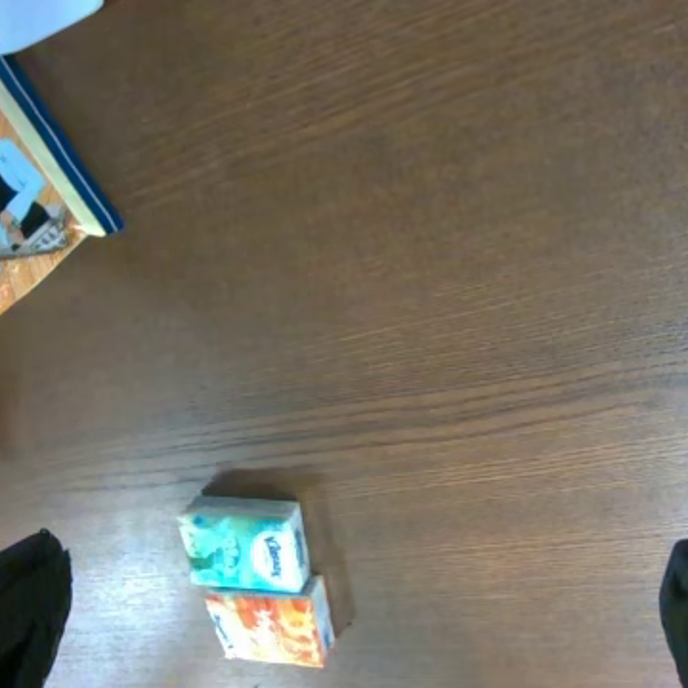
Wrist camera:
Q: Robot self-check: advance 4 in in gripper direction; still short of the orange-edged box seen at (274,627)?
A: Yep.
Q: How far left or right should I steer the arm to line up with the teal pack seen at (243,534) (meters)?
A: Left by 0.073 m.
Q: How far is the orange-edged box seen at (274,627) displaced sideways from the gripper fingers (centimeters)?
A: Left by 5.7 cm.
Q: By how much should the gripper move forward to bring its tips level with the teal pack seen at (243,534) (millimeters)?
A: Around 216 mm.
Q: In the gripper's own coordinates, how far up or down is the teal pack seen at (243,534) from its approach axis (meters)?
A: Down by 0.186 m.
